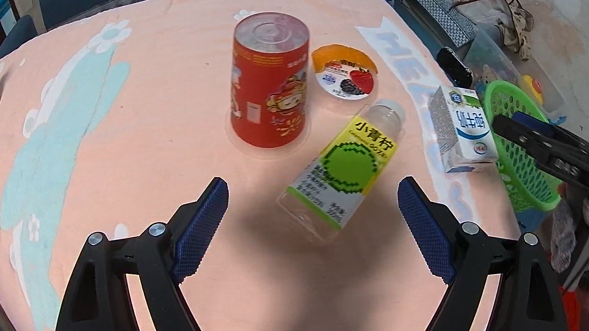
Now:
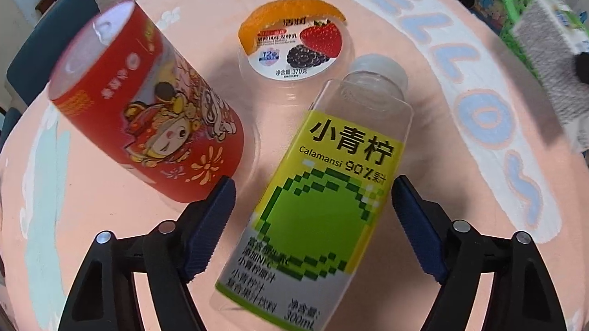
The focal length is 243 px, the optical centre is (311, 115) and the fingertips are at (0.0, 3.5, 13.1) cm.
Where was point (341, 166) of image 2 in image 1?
[367, 144]
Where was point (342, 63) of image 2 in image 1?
[369, 99]
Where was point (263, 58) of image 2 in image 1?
[325, 78]
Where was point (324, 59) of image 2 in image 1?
[361, 93]
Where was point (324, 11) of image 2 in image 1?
[367, 64]
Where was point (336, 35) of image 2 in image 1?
[371, 81]
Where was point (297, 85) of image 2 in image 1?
[342, 101]
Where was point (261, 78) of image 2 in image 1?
[321, 89]
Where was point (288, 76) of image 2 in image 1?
[339, 95]
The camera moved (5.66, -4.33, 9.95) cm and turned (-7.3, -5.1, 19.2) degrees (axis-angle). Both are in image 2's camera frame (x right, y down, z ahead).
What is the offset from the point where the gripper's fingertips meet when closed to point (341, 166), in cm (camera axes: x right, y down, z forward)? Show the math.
In image 1: (367, 144)
Lens distortion: small
Without the rotation = (367, 144) rotated by (7.3, 5.1, -19.2) degrees = (391, 90)
Shift in y = 90 - 166 = -76 px
Pixels from centre = 90 - 115 = -25 px
Depth = (focal length * move down - pixels from centre * move ahead) / shift = (243 * (-4.33) - (-25) * 9.95) / (-76) = (-1052.19 - (-248.75)) / (-76) = -803.44 / (-76) = 10.6 cm
Right of the camera = (x - centre x) * depth / focal length = (341 - 311) * 10.6 / 243 = 1.3 cm
Down from the camera = (y - centre y) * depth / focal length = (166 - 115) * 10.6 / 243 = 2.2 cm
Offset = (right, down, depth) - fingertips = (1.3, 2.2, 10.6) - (0.0, 3.5, 13.1) = (1.3, -1.3, -2.5) cm
Between the fingers? no
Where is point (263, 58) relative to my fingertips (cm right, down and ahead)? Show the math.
In image 1: (325, 78)
Lens distortion: small
Without the rotation = (325, 78) rotated by (7.3, 5.1, -19.2) degrees = (328, 39)
Shift in x = 328 - 263 = 65 px
Pixels from centre = 328 - 311 = 17 px
Depth = (focal length * move right - pixels from centre * move ahead) / shift = (243 * 5.66 - 17 * 9.95) / 65 = (1375.38 - 169.15) / 65 = 1206.23 / 65 = 18.6 cm
Right of the camera ≈ -3.8 cm
Down from the camera ≈ -4.5 cm
Offset = (right, down, depth) - fingertips = (-3.8, -4.5, 18.6) - (0.0, 3.5, 13.1) = (-3.8, -8.0, 5.5) cm
Between the fingers? no
